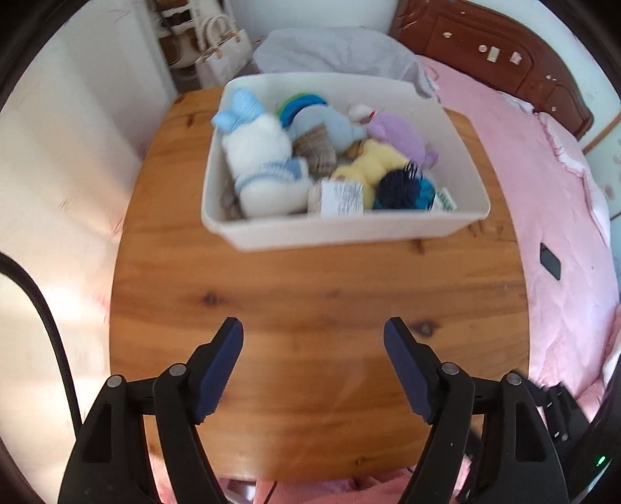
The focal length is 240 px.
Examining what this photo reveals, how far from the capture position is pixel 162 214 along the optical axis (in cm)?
27.2

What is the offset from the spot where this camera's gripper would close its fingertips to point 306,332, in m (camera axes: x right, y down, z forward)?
(-0.005, 0.045, 0.118)

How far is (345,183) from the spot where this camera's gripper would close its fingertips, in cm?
12.1

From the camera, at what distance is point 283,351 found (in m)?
0.241

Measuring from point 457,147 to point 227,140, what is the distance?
279 millimetres

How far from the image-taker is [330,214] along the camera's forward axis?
0.637 feet

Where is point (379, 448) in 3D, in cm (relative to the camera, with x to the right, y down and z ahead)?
(8.2, 22.9, 21.1)

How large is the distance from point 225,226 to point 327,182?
92 millimetres

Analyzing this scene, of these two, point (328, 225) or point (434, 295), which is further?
point (434, 295)

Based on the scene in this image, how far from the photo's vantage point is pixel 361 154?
25.8cm

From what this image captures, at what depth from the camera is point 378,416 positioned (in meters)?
0.224

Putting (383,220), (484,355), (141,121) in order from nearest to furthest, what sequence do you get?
(383,220)
(484,355)
(141,121)

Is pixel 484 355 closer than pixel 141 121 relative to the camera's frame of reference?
Yes

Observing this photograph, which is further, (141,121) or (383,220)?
(141,121)

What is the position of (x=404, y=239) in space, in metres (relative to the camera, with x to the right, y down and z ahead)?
(0.117, -0.025, 0.284)

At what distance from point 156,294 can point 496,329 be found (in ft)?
1.520

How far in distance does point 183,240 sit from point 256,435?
24.8cm

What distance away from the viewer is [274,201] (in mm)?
212

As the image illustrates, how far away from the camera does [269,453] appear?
203 millimetres

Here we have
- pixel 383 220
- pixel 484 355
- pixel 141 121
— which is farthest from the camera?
pixel 141 121

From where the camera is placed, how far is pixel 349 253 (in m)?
0.276

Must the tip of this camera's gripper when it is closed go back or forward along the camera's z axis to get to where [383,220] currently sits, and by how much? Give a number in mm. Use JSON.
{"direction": "forward", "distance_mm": 72}

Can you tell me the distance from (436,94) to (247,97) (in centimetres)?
65.2

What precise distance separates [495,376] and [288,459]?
30.5cm

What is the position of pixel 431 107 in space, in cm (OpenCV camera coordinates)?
(18.1, -22.7, 27.2)

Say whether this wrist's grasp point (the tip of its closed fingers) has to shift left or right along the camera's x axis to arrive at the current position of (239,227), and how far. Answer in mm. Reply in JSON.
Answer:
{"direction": "left", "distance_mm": 58}

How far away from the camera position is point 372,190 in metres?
0.233
